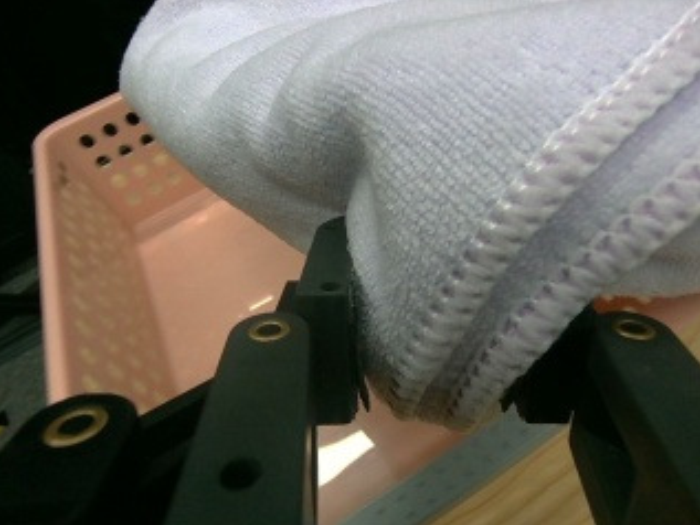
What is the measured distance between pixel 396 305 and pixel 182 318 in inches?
9.24

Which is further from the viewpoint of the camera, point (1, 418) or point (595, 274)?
point (1, 418)

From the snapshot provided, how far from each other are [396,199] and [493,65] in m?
0.03

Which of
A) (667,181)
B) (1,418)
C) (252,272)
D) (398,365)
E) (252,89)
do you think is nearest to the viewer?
(667,181)

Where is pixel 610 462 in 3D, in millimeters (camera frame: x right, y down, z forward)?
(39, 30, 68)

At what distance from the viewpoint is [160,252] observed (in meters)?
0.33

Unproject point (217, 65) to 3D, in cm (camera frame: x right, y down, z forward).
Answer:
(-3.6, -5.4, 13.3)

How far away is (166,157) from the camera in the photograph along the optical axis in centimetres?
33.1

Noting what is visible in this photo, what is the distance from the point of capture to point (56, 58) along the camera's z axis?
1427mm

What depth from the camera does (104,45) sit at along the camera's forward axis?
1470 millimetres

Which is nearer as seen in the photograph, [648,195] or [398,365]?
[648,195]

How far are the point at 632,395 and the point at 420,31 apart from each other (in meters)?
0.07

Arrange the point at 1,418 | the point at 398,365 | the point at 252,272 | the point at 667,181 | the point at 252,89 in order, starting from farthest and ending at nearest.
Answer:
the point at 1,418 > the point at 252,272 > the point at 252,89 > the point at 398,365 > the point at 667,181

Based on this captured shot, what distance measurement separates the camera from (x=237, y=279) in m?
0.30

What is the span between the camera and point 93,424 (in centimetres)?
6.1

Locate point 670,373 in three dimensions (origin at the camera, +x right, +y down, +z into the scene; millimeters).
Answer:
(43, 15, 61)

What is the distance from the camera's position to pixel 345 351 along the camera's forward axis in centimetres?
7.9

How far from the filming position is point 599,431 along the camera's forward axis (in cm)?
7.1

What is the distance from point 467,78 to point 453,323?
0.04 m

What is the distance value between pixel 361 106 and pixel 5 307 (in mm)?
1347

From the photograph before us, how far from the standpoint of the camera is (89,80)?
149.7 centimetres

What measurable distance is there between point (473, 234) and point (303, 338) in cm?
2.9

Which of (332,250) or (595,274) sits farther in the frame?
(332,250)
